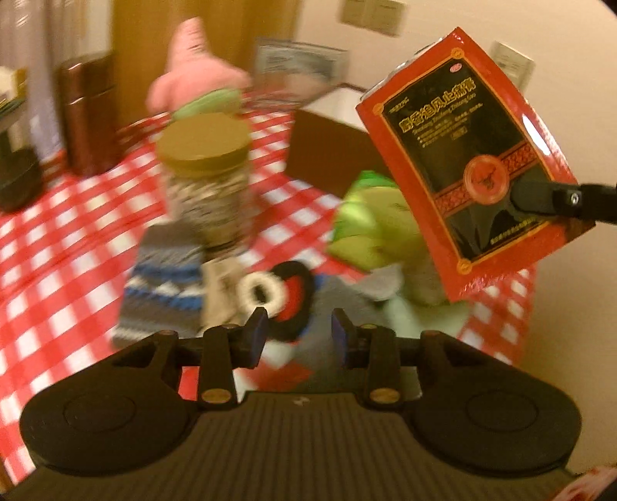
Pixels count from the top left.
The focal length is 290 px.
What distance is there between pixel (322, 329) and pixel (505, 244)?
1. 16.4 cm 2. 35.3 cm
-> 1
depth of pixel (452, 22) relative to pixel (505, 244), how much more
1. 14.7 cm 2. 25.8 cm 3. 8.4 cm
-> 2
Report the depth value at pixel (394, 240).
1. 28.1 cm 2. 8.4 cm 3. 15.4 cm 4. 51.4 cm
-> 1
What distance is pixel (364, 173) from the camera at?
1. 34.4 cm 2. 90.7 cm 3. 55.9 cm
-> 1
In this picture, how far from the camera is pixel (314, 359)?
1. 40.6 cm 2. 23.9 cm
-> 2
